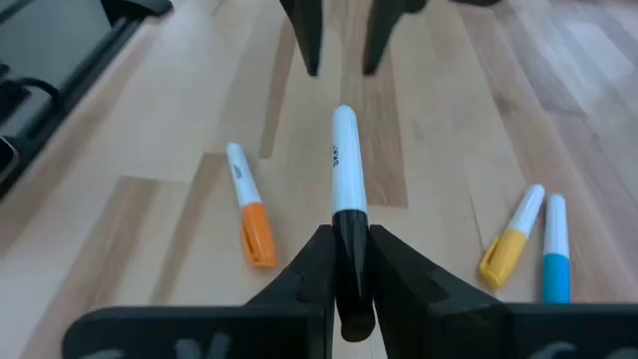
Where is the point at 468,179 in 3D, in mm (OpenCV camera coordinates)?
(101, -1, 222)

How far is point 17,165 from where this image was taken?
7.26 inches

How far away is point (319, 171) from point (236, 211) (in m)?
0.059

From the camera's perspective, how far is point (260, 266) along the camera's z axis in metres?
0.171

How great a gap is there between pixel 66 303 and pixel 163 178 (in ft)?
0.261

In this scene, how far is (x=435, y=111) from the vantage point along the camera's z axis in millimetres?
262

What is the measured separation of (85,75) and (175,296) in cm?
19.7

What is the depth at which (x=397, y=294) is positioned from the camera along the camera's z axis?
0.239 feet

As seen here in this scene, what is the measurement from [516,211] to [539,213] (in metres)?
0.021

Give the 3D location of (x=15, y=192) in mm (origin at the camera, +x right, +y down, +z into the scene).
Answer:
(-173, 7, 181)

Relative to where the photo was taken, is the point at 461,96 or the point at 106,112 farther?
the point at 461,96

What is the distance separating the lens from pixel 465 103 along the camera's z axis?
0.272m

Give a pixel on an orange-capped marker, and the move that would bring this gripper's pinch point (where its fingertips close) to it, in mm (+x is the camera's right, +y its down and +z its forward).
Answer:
(251,221), offset (-47, 3, 65)

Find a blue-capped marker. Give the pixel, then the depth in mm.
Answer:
(555,252), 182 mm

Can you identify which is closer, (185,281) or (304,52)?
(304,52)

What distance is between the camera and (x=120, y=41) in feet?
0.909

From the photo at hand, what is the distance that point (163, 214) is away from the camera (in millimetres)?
183

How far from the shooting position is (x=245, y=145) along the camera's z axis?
0.221 m

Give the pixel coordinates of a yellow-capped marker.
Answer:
(510,237)

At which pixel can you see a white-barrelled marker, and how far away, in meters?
[344,189], 0.110 meters

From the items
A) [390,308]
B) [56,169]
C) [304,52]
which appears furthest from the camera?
[56,169]
